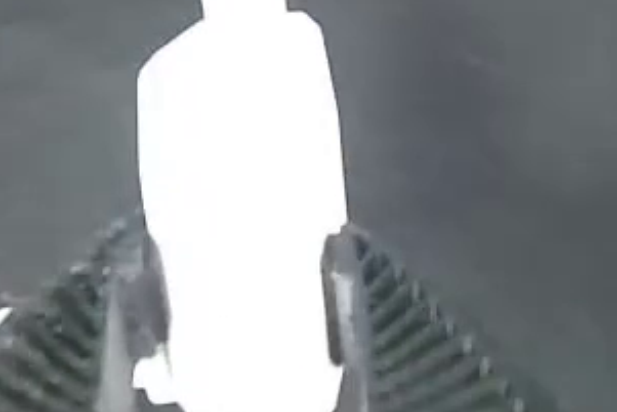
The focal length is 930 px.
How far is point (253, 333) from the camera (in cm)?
13.0
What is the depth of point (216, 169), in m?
0.13
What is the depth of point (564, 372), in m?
0.22
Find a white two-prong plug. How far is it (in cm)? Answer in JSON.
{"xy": [242, 187], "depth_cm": 12.9}
